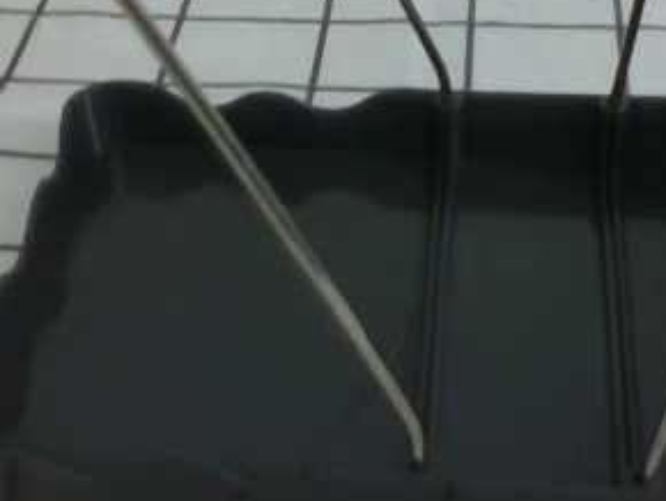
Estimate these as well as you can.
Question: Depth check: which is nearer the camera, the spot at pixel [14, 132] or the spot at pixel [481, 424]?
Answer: the spot at pixel [481, 424]

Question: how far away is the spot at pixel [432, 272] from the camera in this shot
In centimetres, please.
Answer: 37.5 centimetres

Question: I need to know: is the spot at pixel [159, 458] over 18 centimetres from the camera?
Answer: yep

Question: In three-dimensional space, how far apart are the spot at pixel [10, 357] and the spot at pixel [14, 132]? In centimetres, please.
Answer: 10.1 centimetres

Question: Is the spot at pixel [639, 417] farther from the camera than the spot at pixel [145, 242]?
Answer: nope

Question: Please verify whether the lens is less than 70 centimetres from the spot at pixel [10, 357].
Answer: yep

